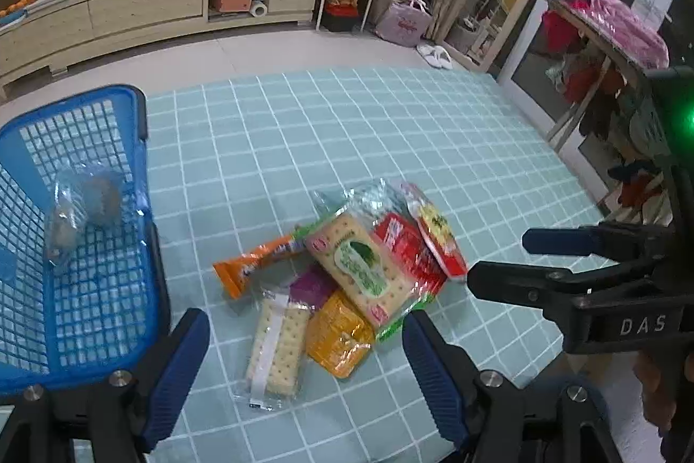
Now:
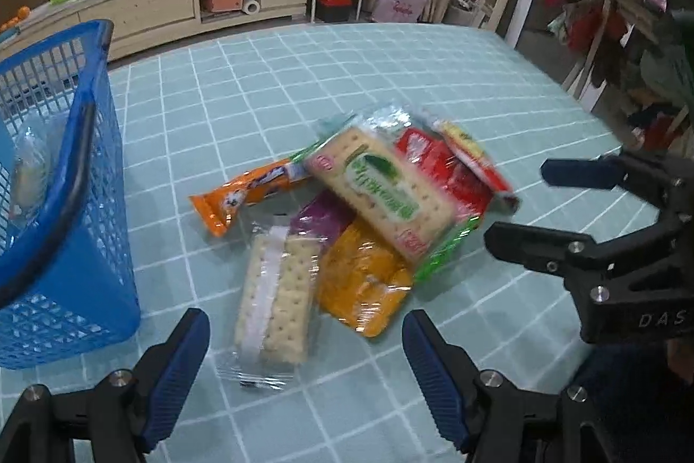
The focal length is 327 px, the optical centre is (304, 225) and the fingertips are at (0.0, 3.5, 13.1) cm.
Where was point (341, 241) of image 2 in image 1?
[326, 306]
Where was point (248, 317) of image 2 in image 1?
[257, 361]
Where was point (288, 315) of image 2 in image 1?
[285, 362]
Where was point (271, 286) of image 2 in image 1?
[274, 340]
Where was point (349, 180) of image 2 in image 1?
[337, 261]
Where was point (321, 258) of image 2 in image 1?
[310, 319]
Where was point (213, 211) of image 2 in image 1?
[230, 276]
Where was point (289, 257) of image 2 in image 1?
[288, 320]
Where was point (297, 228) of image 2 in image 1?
[295, 297]
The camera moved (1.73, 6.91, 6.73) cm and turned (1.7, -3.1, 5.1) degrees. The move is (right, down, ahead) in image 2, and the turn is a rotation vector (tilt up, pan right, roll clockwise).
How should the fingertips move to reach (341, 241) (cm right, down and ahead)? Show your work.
Match in image 1: (326, 306)
Lens distortion: small
With the camera's turn undone = (326, 306) rotated by (-1.7, 3.1, -5.1) degrees = (352, 314)
Parallax in y = 314 − 241 = 73 px
Pixels from centre = 314 − 225 = 89 px
Depth = (focal length × move down − pixels from centre × move ahead) / parallax = (327 × 6.91 − 89 × 6.73) / 73 = (2259.57 − 598.97) / 73 = 1660.6 / 73 = 22.7 cm
Right of the camera = (x − centre x) × depth / focal length = (341 − 304) × 22.7 / 327 = 2.6 cm
Down from the camera = (y − centre y) × depth / focal length = (241 − 225) × 22.7 / 327 = 1.1 cm
From the fingertips = (right, down, depth) − fingertips = (2.6, 1.1, 22.7) − (0.0, 3.5, 13.1) = (2.6, -2.4, 9.6) cm
If I closed now, would that point be between the fingertips? no
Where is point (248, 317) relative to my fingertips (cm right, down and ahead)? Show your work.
Match in image 1: (257, 361)
Lens distortion: too large to triangulate
Depth by eye ≈ 18.2 cm
Right of the camera ≈ -3.2 cm
Down from the camera ≈ 5.3 cm
From the fingertips = (right, down, depth) − fingertips = (-3.2, 5.3, 18.2) − (0.0, 3.5, 13.1) = (-3.2, 1.8, 5.1) cm
If I closed now, would that point be between the fingertips? no
